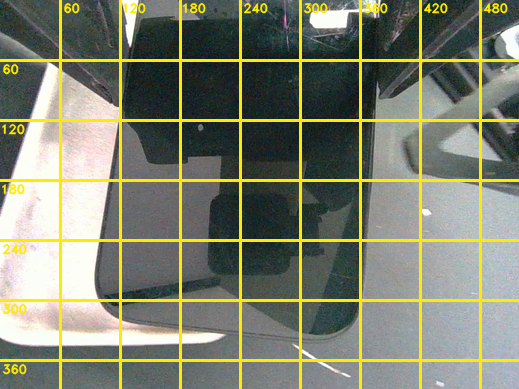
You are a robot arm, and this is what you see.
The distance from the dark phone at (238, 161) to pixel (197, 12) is 1.8 in.
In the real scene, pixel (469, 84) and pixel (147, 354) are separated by 12.9 in, point to point.
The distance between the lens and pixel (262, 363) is 5.2 in.
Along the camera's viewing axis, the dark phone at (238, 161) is 3.5 in out.
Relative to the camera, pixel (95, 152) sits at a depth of 4.1 in.
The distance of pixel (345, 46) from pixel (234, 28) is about 1.3 in.
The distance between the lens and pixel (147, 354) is 4.2 in.
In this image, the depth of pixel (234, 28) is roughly 3.6 in.
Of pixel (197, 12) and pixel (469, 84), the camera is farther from pixel (469, 84).
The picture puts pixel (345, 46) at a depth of 3.5 in.
